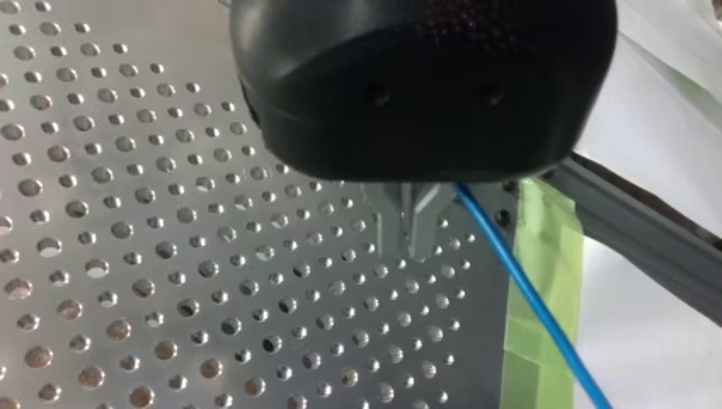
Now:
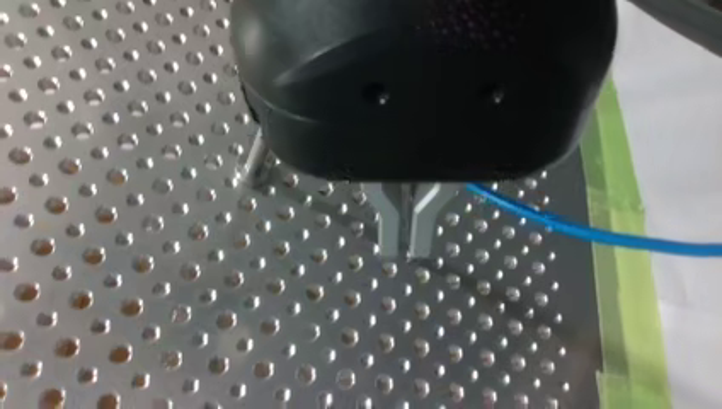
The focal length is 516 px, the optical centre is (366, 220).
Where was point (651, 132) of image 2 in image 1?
out of view
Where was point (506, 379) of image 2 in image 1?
out of view
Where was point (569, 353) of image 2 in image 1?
out of view
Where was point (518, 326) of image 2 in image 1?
out of view
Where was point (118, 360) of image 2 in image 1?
out of view
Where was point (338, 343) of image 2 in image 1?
out of view
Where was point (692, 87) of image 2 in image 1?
[686, 383]
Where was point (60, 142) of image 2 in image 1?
out of view
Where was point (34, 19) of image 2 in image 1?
out of view
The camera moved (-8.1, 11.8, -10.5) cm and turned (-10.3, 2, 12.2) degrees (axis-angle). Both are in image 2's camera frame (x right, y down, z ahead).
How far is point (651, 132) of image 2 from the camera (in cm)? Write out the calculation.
Match in image 1: out of view, so can't triangulate
Estimated depth ≈ 41.6 cm
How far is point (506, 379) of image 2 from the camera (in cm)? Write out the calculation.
Match in image 1: out of view, so can't triangulate
Estimated depth ≈ 28.3 cm
